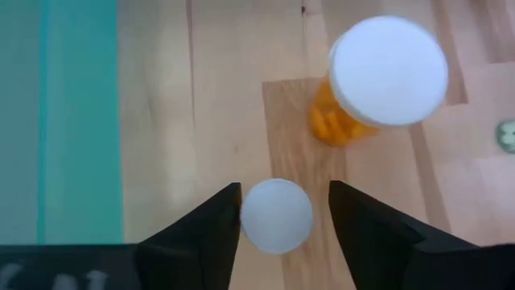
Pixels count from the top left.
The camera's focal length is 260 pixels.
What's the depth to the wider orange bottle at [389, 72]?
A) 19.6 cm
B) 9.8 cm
B
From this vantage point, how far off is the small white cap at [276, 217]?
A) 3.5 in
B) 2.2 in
A
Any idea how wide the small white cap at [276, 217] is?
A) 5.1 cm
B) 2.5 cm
B
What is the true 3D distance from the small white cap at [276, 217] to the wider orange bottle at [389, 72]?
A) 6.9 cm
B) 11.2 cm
A
